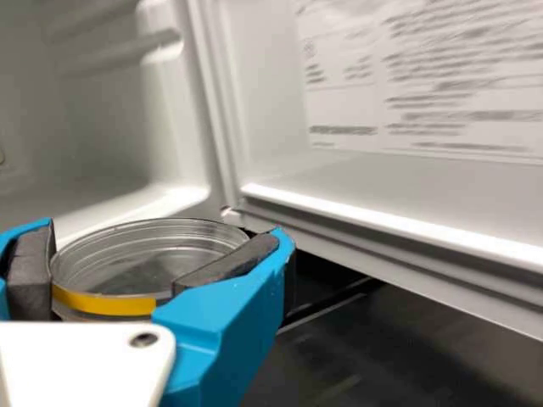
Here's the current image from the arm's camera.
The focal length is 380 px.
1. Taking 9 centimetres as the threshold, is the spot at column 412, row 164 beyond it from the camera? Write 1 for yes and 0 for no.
1
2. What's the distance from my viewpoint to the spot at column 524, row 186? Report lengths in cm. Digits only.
17.0
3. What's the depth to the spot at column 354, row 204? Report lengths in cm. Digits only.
25.5
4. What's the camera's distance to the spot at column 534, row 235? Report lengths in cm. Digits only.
17.2
